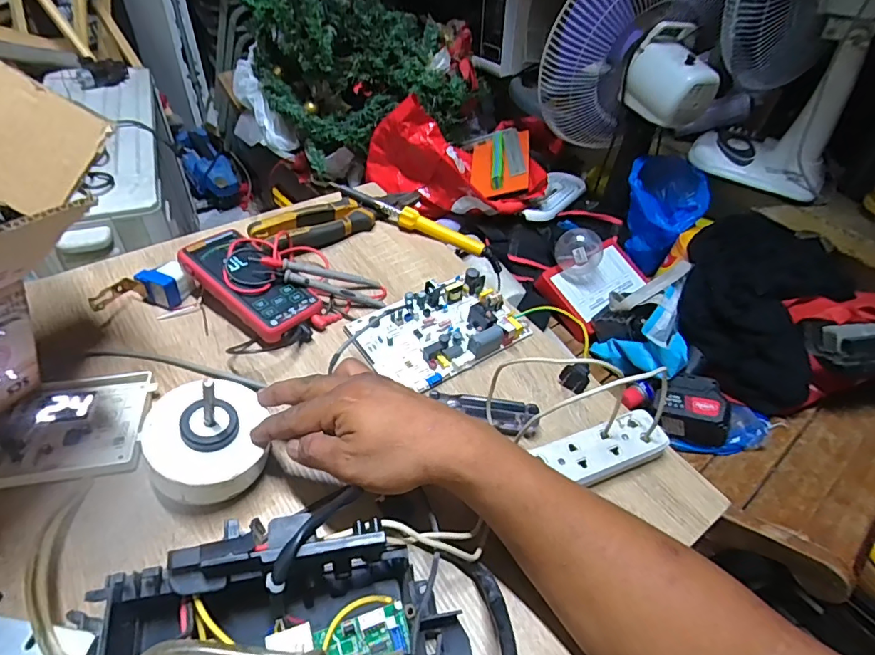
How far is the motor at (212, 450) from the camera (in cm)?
36.9
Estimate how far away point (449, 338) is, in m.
0.511
